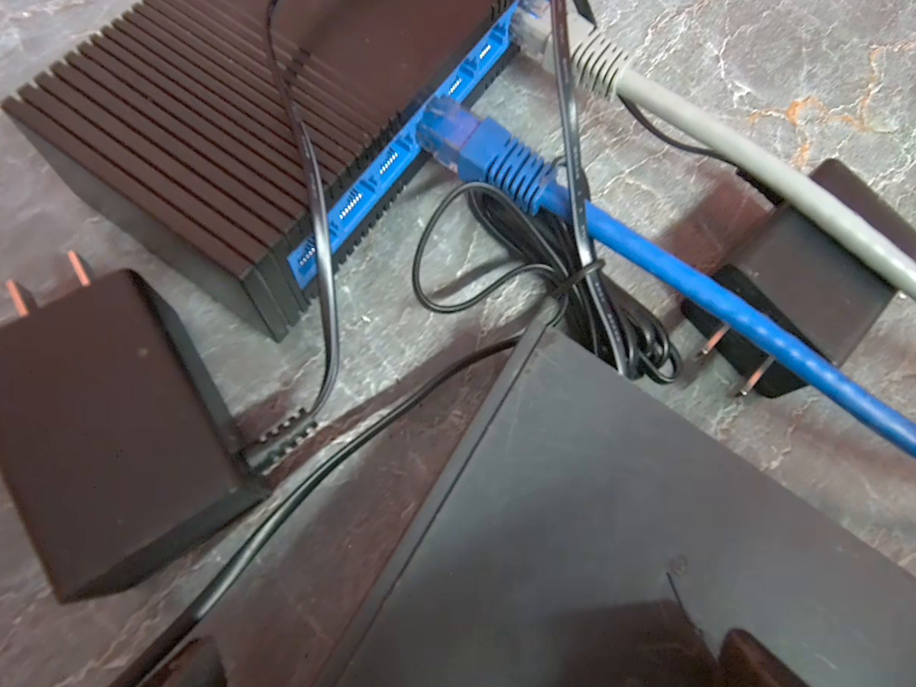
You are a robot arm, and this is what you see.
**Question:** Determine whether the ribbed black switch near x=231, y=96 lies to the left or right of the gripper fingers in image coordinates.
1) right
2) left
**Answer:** 2) left

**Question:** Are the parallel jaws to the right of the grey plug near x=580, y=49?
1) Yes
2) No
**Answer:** 2) No

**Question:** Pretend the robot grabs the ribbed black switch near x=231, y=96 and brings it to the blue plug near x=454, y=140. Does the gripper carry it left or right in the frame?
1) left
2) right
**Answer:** 2) right

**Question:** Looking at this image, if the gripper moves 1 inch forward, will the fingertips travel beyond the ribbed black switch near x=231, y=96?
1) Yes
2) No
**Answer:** 2) No

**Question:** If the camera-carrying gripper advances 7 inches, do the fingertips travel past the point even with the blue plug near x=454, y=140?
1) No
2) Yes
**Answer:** 2) Yes

